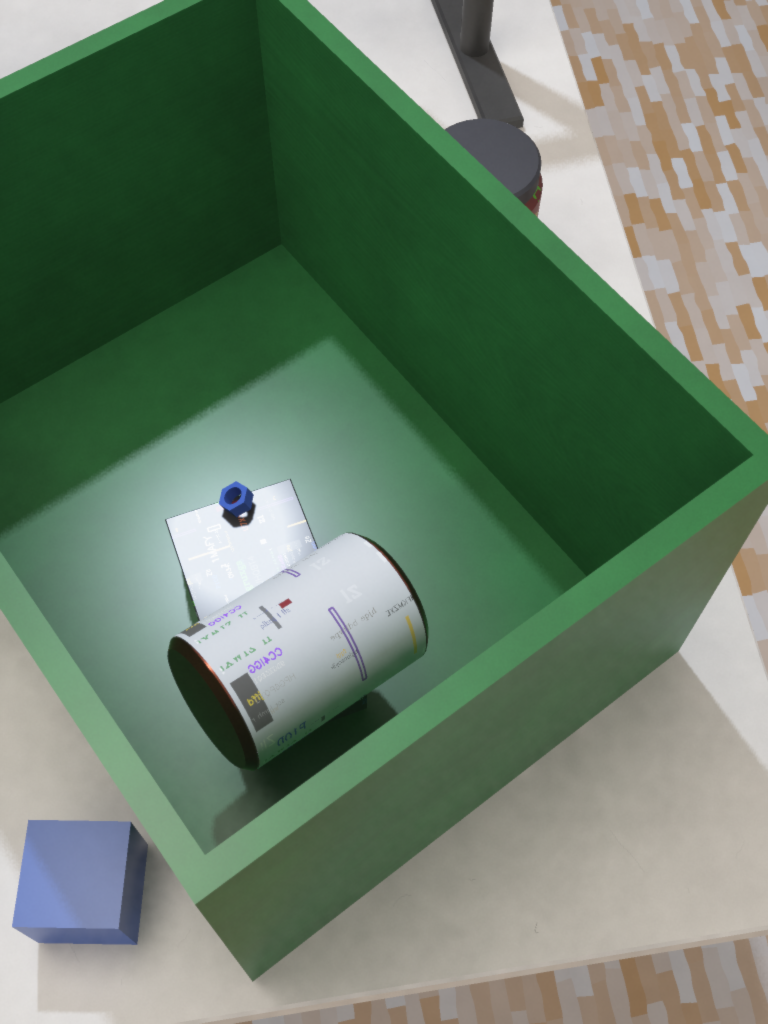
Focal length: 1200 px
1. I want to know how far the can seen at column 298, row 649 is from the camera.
0.549 metres
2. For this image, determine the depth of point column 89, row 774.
0.663 metres
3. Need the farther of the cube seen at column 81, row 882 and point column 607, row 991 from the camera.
point column 607, row 991
